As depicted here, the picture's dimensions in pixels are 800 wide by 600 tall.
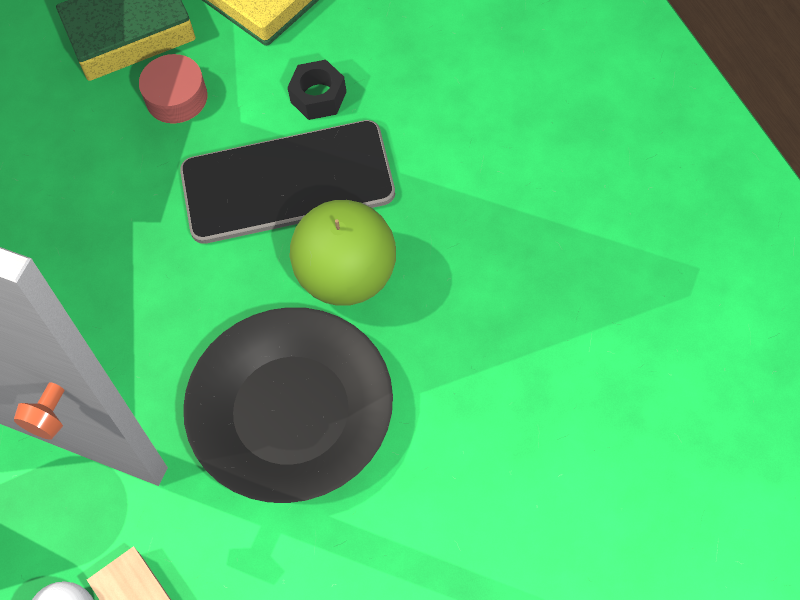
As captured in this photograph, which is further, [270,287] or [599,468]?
[270,287]

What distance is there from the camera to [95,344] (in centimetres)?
92.7

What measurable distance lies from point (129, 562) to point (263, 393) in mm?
146

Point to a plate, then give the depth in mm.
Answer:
(288, 405), 893 mm

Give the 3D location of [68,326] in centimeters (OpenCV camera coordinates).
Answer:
(-17.2, 1.4, 67.2)

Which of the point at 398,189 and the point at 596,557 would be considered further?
the point at 398,189

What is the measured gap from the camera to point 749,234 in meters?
0.936

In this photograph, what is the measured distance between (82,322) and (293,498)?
0.214 meters

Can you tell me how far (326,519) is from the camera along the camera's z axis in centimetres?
85.9

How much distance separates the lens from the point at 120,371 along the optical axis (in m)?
0.916

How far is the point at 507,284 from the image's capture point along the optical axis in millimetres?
929

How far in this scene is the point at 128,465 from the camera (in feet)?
2.802

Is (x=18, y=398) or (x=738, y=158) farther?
(x=738, y=158)

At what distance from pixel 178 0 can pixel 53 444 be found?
0.366 m

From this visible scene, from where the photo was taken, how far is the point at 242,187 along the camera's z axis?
38.16 inches

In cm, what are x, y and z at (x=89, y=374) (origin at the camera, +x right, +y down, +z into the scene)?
(-17.1, 4.1, 71.5)

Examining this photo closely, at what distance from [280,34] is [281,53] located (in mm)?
18

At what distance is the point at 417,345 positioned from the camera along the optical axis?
2.992ft

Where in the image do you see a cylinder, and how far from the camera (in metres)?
(173, 88), 0.995 metres
